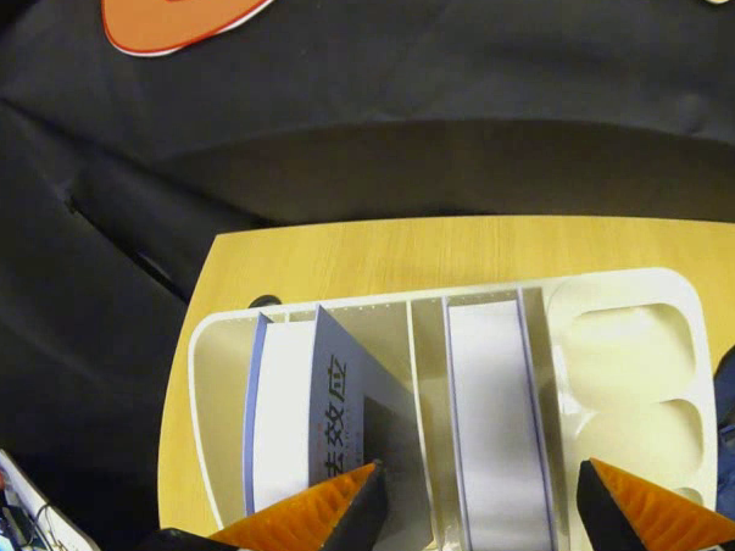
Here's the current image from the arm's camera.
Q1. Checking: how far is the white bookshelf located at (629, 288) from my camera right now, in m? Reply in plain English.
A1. From the viewpoint of this photo, the white bookshelf located at (629, 288) is 0.183 m away.

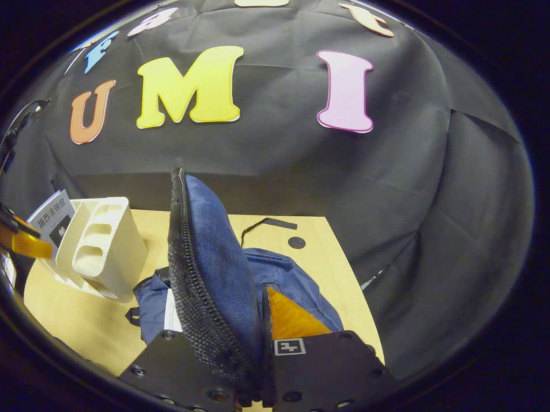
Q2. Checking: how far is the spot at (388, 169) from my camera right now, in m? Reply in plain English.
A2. From the viewpoint of this photo, the spot at (388, 169) is 0.569 m away.

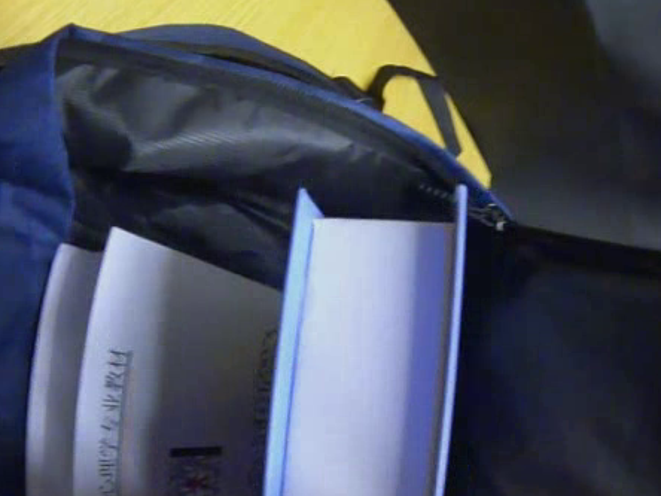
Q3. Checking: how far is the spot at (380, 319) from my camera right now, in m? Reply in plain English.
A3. From the viewpoint of this photo, the spot at (380, 319) is 0.104 m away.

